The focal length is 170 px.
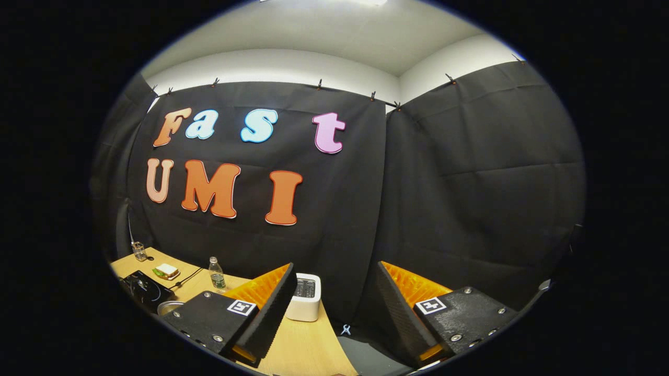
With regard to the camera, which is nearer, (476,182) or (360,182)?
(476,182)

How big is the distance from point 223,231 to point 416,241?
923mm

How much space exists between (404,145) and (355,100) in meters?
0.448

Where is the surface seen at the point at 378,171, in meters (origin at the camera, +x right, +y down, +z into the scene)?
(0.239, -0.193, 0.850)

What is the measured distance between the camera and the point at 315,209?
861 millimetres

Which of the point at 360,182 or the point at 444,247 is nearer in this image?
the point at 444,247

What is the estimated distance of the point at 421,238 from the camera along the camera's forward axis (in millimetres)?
640

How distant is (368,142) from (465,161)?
0.530 m

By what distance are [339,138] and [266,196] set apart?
19.97 inches

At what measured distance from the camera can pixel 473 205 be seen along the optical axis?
0.445 meters

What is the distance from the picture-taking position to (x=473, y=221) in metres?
0.441

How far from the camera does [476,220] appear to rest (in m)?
0.430

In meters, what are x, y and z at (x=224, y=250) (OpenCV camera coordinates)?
(-0.568, 0.277, 0.752)

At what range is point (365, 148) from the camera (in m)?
0.864

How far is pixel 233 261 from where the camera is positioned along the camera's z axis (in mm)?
766

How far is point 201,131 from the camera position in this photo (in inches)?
26.11
